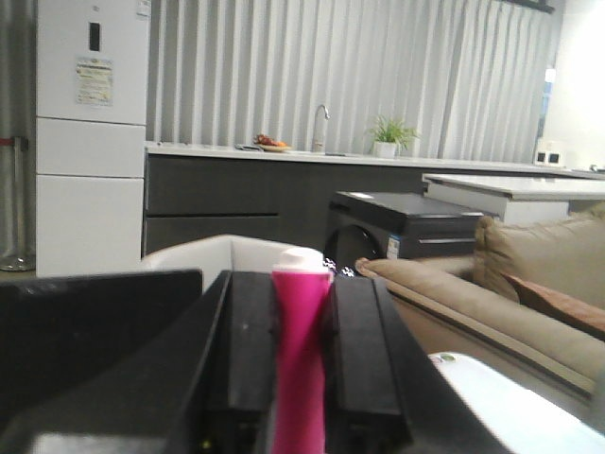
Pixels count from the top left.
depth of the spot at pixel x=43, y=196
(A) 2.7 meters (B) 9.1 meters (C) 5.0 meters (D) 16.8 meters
A
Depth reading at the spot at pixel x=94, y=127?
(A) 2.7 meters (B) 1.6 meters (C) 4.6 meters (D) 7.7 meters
A
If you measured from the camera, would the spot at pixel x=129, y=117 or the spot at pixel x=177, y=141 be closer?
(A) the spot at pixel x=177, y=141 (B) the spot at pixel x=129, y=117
B
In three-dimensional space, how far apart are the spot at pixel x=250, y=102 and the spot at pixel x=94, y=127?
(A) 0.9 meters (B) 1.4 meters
B
